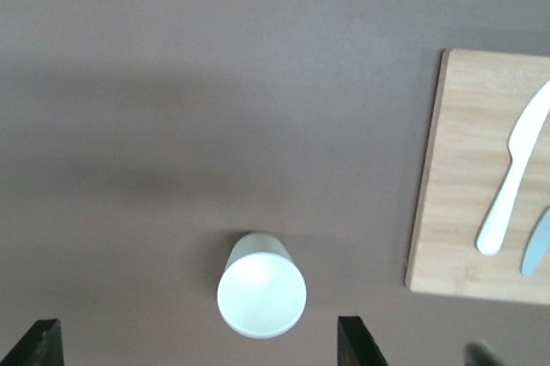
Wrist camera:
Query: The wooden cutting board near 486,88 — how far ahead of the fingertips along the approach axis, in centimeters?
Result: Approx. 27.5cm.
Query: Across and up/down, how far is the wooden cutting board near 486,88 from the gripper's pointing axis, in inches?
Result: 9.9in to the right and 3.5in up.
